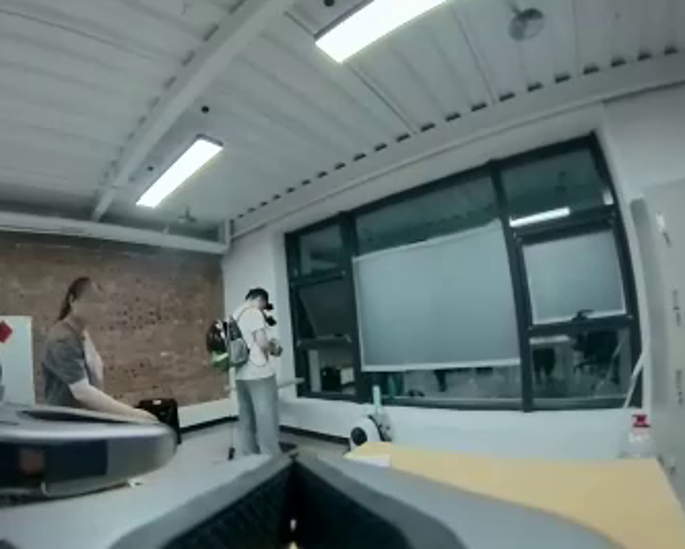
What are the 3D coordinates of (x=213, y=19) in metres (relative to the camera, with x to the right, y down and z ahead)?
(-0.628, -1.369, 1.318)

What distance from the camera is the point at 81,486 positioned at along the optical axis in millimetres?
90

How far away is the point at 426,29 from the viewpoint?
1607mm

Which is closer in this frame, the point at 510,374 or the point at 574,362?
the point at 574,362

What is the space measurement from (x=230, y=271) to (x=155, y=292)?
108.6 centimetres

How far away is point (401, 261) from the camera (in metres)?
3.155

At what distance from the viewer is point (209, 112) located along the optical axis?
79.38 inches

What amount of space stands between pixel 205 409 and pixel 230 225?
251.8 centimetres

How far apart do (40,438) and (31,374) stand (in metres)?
3.047

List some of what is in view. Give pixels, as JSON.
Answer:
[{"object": "table", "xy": [562, 510]}]

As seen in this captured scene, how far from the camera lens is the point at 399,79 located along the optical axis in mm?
2018

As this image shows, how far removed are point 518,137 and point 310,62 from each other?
68.65 inches

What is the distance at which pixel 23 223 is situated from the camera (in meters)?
2.068

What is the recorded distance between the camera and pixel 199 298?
3.886 m

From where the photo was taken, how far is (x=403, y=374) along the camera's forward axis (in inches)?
121.36

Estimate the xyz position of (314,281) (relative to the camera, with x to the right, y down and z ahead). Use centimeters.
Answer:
(-33.0, 8.6, 370.7)

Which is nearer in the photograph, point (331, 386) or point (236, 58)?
point (236, 58)

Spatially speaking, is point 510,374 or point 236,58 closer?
point 236,58
